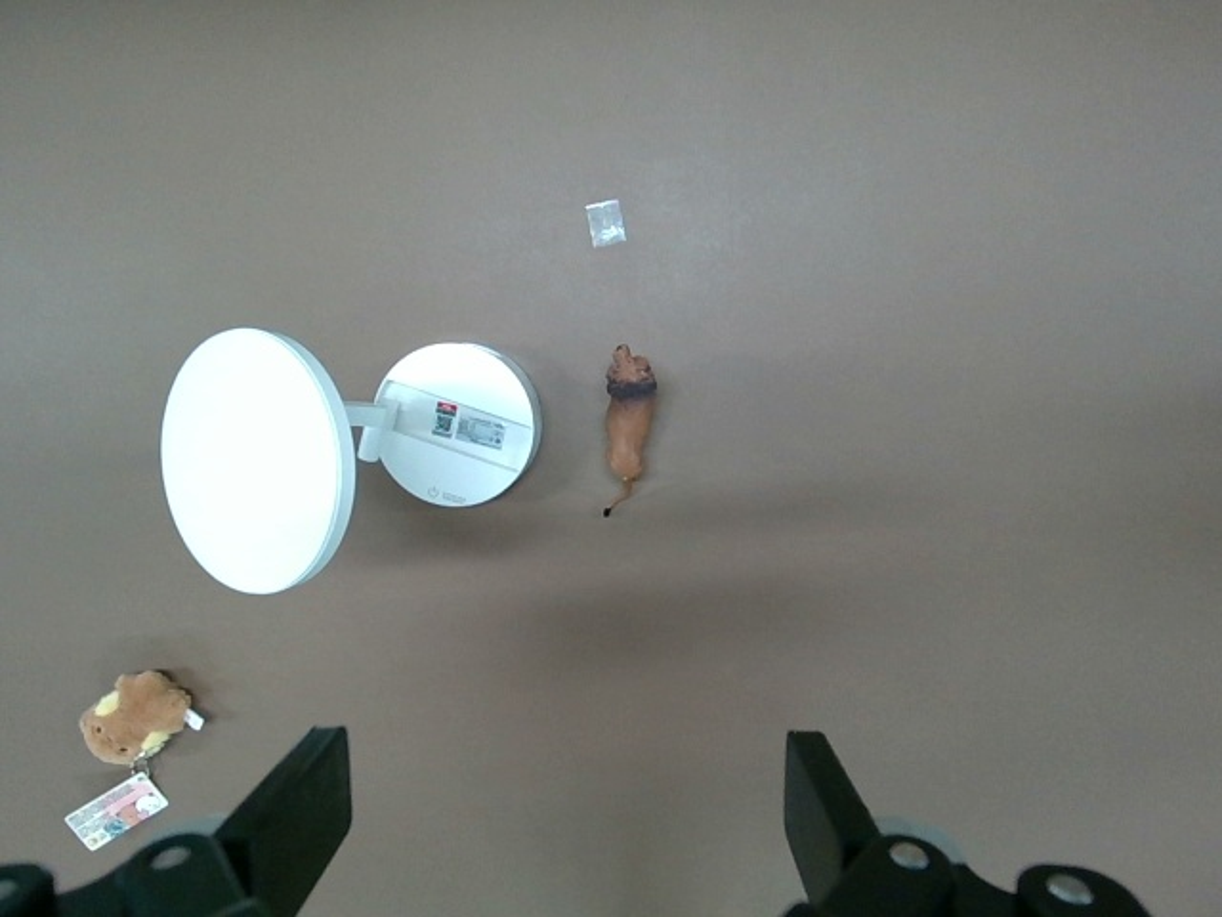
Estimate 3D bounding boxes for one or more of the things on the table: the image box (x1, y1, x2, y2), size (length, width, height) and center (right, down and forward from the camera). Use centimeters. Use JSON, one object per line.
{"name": "white round lamp", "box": [160, 329, 542, 594], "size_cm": [14.1, 11.2, 25.6], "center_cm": [-13.0, -1.1, 43.2]}
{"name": "brown animal figurine", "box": [603, 344, 657, 518], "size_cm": [12.5, 3.3, 6.6], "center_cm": [1.4, -1.5, 51.8]}

